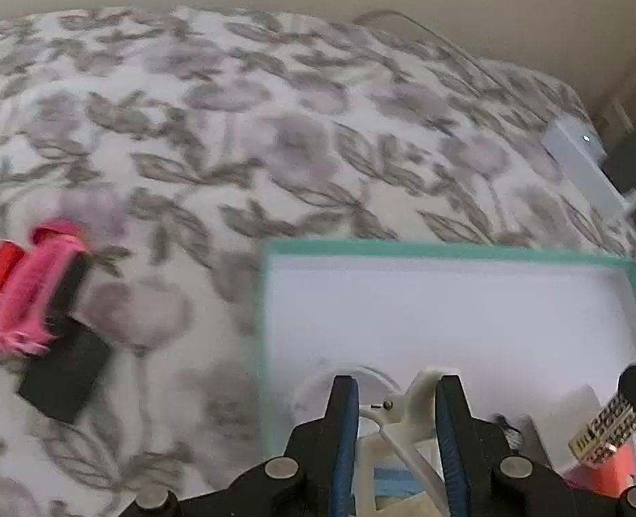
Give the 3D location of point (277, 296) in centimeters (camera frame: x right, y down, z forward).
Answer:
(-2.4, 2.1, 24.2)

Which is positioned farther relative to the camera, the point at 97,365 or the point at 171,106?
the point at 171,106

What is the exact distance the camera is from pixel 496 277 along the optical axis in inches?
10.73

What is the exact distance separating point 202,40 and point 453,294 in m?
0.322

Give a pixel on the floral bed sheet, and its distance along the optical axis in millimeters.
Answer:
(188,138), 294 millimeters

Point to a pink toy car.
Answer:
(40, 290)

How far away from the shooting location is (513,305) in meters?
0.264

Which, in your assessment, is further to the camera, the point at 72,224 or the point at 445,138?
the point at 445,138

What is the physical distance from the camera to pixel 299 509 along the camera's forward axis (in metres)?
0.071

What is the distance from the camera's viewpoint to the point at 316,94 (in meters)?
0.337

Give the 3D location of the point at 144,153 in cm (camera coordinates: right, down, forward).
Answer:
(-12.8, -7.6, 28.3)

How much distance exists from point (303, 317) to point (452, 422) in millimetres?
152

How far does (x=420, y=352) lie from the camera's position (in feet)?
0.782

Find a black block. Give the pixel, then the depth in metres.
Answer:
(65, 383), 0.173 metres

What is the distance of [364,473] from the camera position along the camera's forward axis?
12.6 cm

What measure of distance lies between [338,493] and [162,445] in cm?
15.5

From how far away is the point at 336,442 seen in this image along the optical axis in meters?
0.089

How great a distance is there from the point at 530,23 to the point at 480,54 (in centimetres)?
7.7

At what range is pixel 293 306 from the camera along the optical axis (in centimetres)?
24.1
